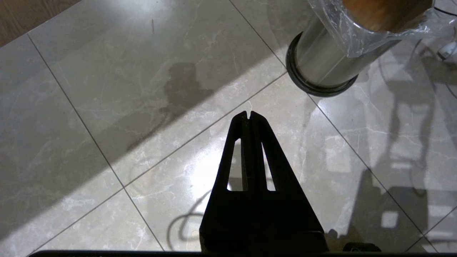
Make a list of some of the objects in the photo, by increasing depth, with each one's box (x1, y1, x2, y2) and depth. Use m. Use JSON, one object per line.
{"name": "clear plastic bag", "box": [308, 0, 456, 57], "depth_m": 0.401}
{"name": "metal trash can", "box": [286, 12, 401, 97], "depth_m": 0.604}

